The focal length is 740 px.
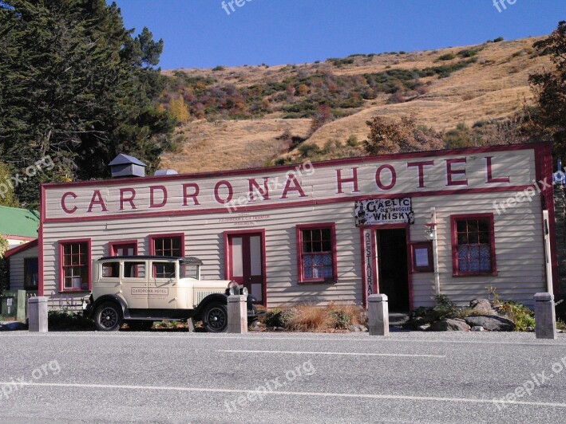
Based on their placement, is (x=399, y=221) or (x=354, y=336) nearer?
(x=354, y=336)

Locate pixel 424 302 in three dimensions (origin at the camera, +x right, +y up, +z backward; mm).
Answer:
(3829, -2455, -19935)

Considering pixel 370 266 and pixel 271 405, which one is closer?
pixel 271 405

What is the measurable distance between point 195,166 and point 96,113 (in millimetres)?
21259

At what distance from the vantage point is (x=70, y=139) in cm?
4510

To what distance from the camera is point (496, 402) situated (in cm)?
837

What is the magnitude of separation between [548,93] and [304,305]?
15.7m

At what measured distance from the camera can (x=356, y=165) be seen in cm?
2079

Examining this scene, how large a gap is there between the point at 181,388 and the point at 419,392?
3025 mm

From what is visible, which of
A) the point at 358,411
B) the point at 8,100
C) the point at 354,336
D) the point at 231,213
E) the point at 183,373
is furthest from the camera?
the point at 8,100

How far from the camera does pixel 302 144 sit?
64055 millimetres

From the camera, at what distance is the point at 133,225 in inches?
897

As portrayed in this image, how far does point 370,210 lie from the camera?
807 inches

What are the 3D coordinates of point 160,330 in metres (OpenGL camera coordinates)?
(-3.22, -3.11, -19.31)

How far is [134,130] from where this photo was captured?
152ft

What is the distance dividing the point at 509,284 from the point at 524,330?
2742 millimetres

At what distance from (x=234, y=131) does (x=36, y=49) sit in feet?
117

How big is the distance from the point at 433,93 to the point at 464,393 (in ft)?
242

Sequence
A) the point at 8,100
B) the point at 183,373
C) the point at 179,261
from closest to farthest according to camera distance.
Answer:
1. the point at 183,373
2. the point at 179,261
3. the point at 8,100

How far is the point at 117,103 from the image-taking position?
45.7 m

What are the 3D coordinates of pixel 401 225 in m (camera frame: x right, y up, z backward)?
(3.28, -0.38, -20.27)

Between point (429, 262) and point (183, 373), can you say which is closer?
point (183, 373)

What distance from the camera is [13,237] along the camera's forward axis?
29.0m
